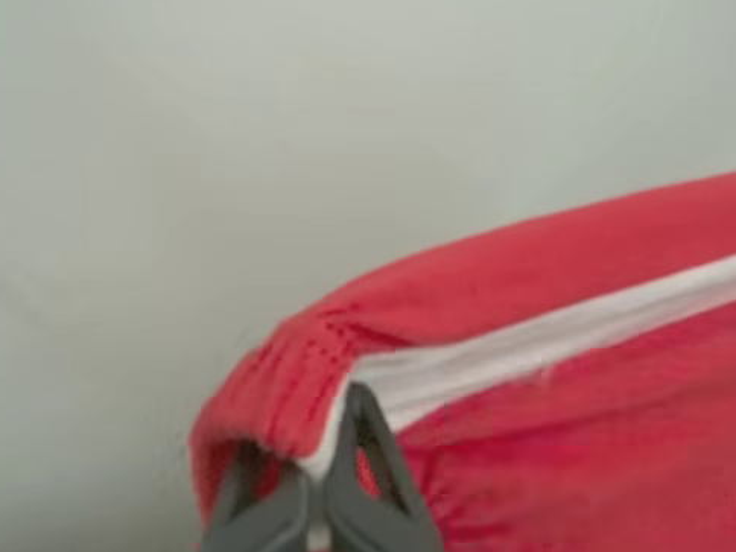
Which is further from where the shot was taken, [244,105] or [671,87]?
[671,87]

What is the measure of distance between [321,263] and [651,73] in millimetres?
246

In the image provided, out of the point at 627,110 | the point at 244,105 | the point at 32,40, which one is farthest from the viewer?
the point at 627,110

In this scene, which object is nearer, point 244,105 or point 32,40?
point 32,40

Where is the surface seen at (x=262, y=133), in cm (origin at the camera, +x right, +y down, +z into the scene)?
(-5.0, -6.7, 35.6)

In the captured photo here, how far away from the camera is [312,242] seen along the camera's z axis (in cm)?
41.7

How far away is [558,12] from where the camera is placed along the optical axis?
421mm

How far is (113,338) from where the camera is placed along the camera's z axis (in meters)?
0.376

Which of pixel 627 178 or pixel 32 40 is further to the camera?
pixel 627 178

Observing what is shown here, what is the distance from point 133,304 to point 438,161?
189mm

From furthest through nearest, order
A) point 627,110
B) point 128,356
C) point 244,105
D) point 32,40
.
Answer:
point 627,110
point 128,356
point 244,105
point 32,40

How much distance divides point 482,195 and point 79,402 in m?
0.271

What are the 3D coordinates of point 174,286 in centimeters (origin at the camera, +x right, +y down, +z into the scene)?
(-10.0, 0.5, 38.1)

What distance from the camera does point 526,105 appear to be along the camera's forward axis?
17.72 inches

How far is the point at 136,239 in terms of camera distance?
0.350 meters

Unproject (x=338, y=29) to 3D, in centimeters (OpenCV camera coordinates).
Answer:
(-1.3, -11.1, 34.7)

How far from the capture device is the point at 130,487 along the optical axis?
1.492 ft

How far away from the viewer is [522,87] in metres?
0.439

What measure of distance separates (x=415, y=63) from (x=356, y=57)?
1.46 inches

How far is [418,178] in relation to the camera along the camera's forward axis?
0.436 meters

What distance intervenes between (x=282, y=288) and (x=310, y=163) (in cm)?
7.9

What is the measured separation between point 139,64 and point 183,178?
0.198ft

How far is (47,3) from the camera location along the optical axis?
269 millimetres
